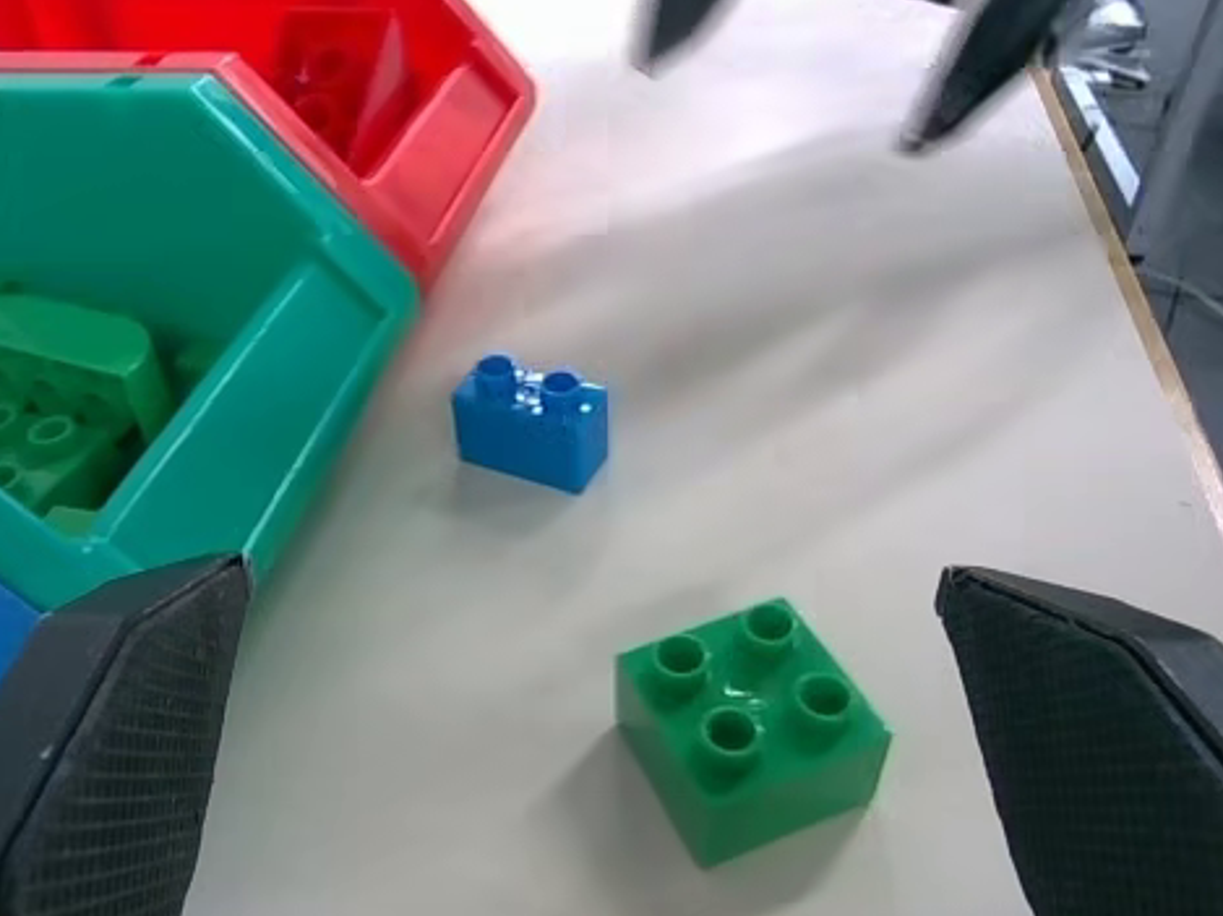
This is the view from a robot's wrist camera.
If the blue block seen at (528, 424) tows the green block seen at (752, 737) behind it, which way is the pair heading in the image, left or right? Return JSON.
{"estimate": "left"}

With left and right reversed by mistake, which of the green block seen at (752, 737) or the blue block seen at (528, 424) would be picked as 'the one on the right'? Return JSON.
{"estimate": "the blue block"}

